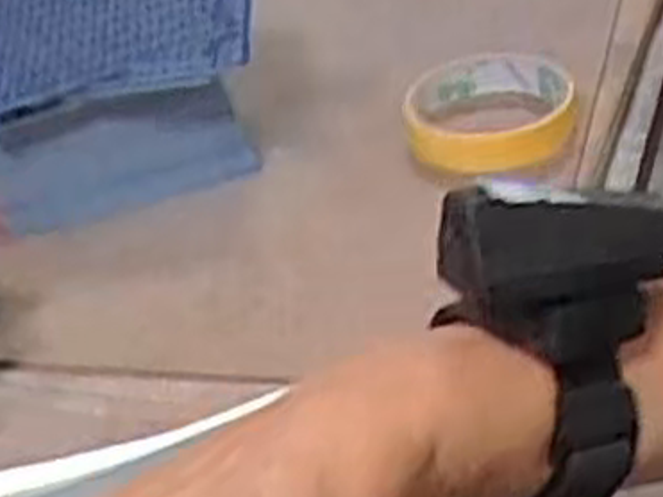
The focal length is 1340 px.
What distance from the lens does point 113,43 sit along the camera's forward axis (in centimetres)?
67.1

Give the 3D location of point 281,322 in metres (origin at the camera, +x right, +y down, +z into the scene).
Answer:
(-0.022, 0.033, 0.598)

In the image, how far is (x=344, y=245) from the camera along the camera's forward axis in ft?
2.080

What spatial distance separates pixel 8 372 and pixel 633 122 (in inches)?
13.65

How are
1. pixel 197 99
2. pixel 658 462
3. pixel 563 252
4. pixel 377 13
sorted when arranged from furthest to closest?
pixel 377 13
pixel 197 99
pixel 658 462
pixel 563 252

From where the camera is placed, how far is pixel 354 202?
656mm

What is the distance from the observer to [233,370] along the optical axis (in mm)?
567

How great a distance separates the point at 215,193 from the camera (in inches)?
26.65

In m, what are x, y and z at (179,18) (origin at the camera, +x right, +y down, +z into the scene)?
(-0.075, -0.114, 0.686)

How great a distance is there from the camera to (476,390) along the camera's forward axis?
1.161ft

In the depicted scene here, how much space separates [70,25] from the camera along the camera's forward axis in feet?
2.260

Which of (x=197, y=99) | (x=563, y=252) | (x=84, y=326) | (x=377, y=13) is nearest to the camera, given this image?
(x=563, y=252)

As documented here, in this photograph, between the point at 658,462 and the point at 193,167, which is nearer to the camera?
the point at 658,462

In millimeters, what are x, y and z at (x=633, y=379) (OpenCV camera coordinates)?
(84, 36, 365)

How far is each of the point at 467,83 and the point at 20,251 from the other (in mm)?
241

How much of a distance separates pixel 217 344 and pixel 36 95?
15.9 cm

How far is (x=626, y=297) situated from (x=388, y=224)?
0.296m

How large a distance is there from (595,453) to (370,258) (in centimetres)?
27.4

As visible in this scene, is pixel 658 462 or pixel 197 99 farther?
pixel 197 99

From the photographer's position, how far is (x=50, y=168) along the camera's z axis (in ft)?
2.192

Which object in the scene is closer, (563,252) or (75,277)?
(563,252)

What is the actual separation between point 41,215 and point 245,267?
0.122 meters

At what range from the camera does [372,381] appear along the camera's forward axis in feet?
1.146
